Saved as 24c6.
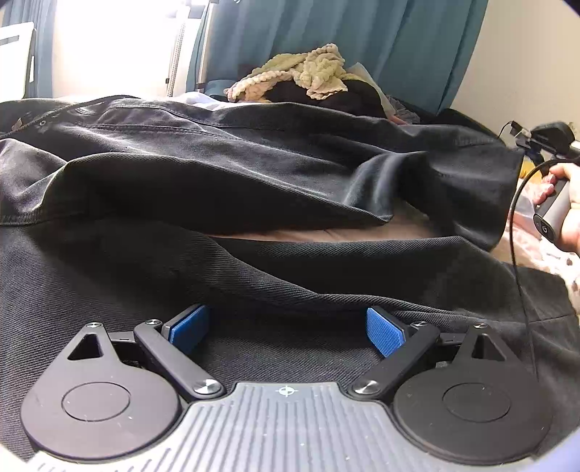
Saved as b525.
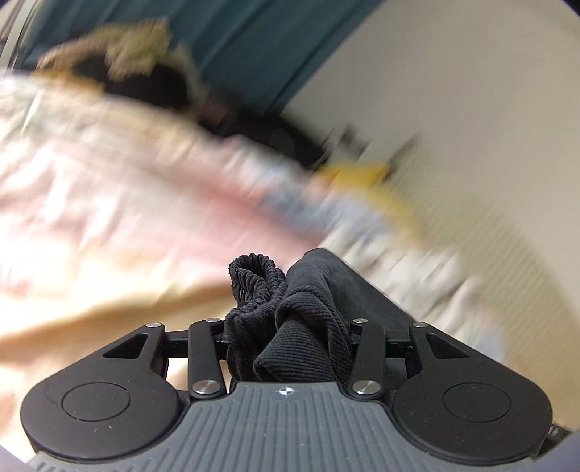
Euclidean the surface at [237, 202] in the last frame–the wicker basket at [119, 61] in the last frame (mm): 860
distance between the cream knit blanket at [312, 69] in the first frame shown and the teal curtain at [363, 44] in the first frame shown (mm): 509
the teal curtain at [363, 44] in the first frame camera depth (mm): 1173
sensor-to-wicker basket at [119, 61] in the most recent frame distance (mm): 691
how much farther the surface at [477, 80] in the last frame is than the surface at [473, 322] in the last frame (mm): 508
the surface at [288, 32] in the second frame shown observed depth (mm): 1286
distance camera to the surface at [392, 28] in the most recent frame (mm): 1227
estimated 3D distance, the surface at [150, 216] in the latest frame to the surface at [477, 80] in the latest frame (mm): 1502
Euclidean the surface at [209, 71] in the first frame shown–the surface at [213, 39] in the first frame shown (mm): 180
